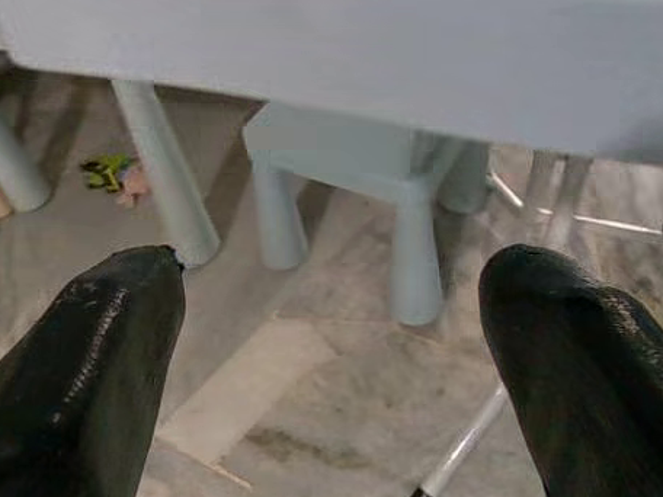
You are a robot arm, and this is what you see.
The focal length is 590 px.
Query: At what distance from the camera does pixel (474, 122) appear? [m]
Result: 0.133m.
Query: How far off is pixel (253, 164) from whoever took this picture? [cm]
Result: 83.4cm.
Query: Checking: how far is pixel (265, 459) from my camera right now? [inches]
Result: 32.2in.
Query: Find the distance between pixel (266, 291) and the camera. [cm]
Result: 97.6cm.
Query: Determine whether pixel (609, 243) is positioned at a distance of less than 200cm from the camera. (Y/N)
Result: Y.
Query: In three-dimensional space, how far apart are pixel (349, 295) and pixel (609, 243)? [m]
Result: 0.435m.
